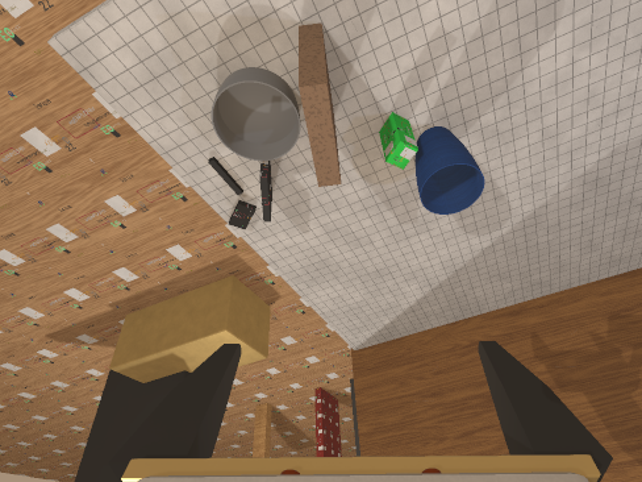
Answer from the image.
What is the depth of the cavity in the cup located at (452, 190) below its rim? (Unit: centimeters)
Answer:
~12 centimetres
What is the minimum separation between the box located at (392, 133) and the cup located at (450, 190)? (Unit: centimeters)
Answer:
~2 centimetres
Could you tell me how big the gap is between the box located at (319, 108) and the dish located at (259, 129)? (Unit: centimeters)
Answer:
~2 centimetres
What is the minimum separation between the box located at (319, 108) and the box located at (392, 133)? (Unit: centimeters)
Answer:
~7 centimetres
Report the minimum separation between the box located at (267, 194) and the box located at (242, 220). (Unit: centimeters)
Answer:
~3 centimetres
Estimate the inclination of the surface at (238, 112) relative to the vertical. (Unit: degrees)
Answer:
~90°
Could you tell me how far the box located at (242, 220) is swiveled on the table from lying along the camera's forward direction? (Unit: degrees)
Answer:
~29°
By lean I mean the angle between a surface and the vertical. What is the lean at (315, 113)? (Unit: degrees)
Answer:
~90°
